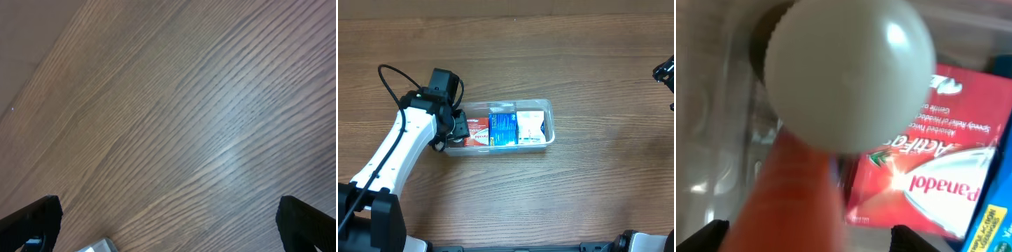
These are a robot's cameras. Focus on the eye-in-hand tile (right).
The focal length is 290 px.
sensor-to-container at pixel (x=693, y=108) distance ... 15.4 centimetres.
the Panadol box at pixel (x=921, y=178) to the container at pixel (x=693, y=108) straight line ... 13.0 centimetres.
the Panadol box at pixel (x=921, y=178) depth value ... 14.9 centimetres.
depth to point (x=944, y=168) ... 15.0 centimetres.
